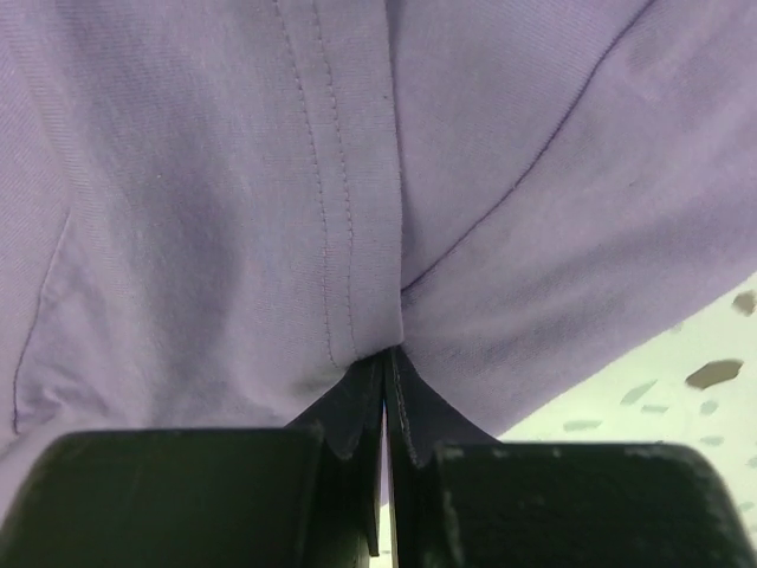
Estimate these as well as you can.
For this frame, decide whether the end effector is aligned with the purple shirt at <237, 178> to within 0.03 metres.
nope

